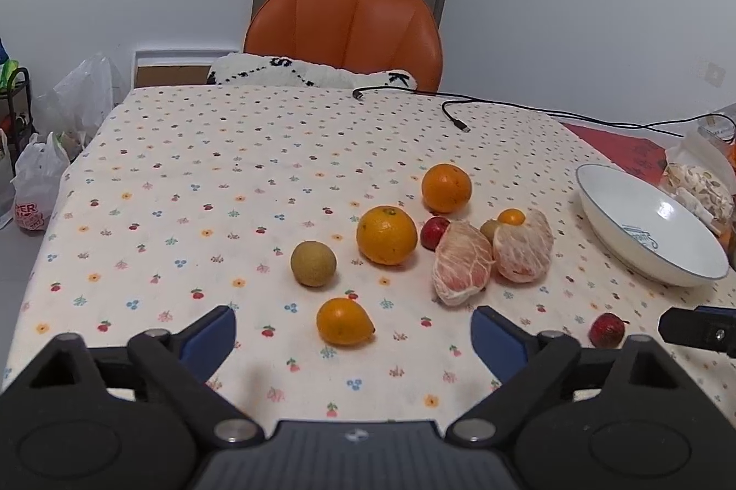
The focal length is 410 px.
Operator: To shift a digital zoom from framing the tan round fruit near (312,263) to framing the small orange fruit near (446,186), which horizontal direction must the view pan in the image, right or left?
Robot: right
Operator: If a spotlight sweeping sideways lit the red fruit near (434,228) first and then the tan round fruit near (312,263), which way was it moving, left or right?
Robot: left
